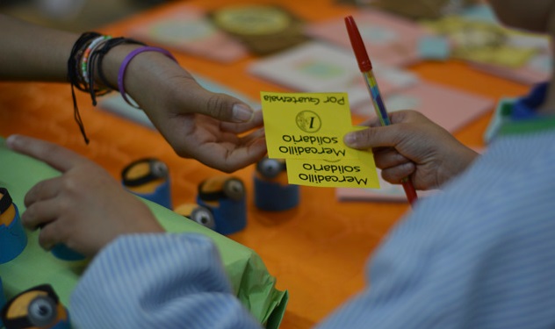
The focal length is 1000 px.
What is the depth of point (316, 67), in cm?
104.1
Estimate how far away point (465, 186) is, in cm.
57.3
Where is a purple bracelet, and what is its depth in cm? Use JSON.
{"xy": [126, 64], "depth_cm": 78.4}
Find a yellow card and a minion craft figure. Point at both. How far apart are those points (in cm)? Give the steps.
Yellow card: pixel (306, 125), depth: about 72.5 cm
Minion craft figure: pixel (224, 203), depth: about 78.1 cm
Offset across the image: about 8.5 cm
Depth offset = 78.1 - 72.5 = 5.6 cm
Distance = sqrt(offset across the image^2 + depth offset^2) = sqrt(8.5^2 + 5.6^2) = 10.2 cm
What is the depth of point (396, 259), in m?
0.566
